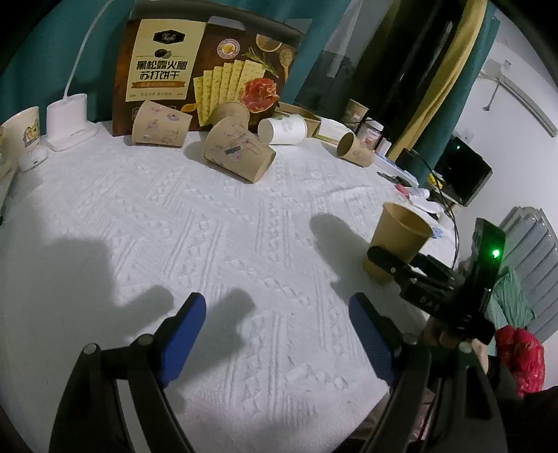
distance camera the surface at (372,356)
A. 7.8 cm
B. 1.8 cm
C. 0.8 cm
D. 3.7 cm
A.
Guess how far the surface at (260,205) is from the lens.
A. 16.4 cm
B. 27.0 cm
B.
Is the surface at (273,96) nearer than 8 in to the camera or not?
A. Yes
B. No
B.
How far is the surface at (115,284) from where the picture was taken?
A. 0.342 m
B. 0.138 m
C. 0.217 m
B.
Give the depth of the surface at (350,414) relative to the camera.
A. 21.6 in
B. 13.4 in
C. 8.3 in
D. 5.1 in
D.
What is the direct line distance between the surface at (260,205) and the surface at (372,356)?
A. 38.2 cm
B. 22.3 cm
B.
